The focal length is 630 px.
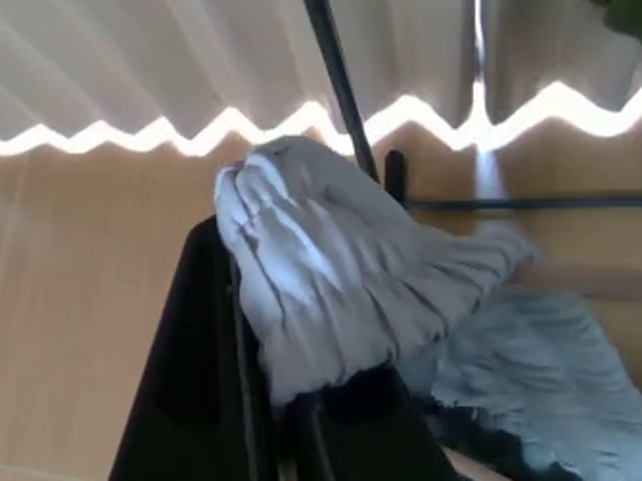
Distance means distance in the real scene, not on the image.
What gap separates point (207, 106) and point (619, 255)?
77.9cm

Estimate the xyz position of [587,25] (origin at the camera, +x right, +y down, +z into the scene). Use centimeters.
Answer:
(37.6, -31.1, 100.6)

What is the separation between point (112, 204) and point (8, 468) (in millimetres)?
642

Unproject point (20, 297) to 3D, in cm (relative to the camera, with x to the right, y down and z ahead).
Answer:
(-71.8, 13.6, 139.9)

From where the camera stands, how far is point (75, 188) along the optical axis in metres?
1.453

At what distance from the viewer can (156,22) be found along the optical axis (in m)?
0.998

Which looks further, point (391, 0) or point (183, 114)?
point (183, 114)

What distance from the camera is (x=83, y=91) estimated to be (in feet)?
3.992

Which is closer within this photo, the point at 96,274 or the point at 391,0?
the point at 391,0

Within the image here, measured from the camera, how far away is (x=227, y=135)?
52.61 inches

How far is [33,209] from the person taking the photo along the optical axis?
146.1 centimetres

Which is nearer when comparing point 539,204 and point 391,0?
point 391,0

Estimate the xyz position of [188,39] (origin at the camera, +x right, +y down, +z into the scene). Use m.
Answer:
(-0.222, -0.335, 1.031)

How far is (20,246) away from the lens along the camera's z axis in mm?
1440

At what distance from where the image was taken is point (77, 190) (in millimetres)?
1449

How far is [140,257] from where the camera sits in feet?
4.447

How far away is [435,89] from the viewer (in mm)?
1134

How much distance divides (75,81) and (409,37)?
63.1cm

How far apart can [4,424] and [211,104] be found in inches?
33.53

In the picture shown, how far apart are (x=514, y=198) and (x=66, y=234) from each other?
0.969m

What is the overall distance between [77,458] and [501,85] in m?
1.090
